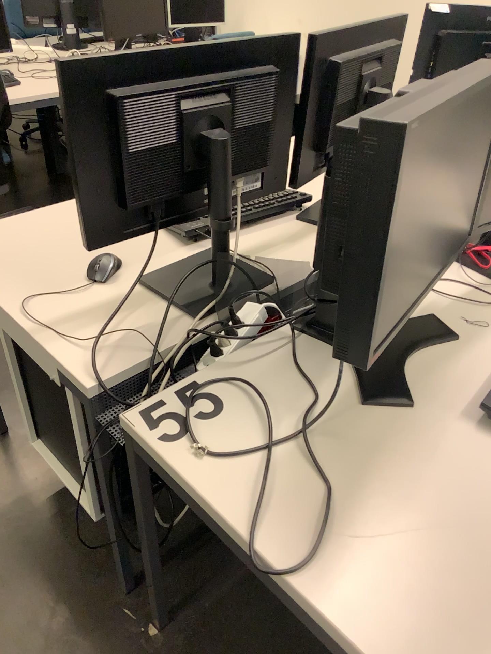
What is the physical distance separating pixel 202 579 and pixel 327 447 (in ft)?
2.57

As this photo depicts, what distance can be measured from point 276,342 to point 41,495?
98 cm

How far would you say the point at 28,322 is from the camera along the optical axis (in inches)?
46.3

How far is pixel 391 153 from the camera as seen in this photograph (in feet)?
2.10

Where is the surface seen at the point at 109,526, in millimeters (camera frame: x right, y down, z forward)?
(-328, 503, 1324)

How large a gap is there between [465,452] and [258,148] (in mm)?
768

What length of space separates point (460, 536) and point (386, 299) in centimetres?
48

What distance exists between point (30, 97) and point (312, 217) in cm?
190

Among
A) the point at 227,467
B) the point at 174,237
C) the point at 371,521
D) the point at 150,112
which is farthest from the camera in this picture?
the point at 174,237

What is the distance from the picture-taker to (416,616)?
0.67 metres

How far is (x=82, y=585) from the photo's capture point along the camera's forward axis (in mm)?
1438

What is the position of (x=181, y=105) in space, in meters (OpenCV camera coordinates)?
(-0.12, -0.42, 1.05)

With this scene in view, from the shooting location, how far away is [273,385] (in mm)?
1018

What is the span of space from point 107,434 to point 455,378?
2.24ft

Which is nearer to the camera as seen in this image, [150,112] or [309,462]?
[309,462]

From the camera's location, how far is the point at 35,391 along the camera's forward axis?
56.5 inches

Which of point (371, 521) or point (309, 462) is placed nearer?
point (371, 521)

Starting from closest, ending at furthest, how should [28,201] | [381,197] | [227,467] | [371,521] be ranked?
[381,197], [371,521], [227,467], [28,201]

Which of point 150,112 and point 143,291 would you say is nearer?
point 150,112

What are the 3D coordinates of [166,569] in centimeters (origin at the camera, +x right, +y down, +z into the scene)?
(-21, 68, 147)

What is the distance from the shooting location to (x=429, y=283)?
1315 millimetres

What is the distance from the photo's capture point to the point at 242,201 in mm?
1570

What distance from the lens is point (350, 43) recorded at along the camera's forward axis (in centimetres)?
143
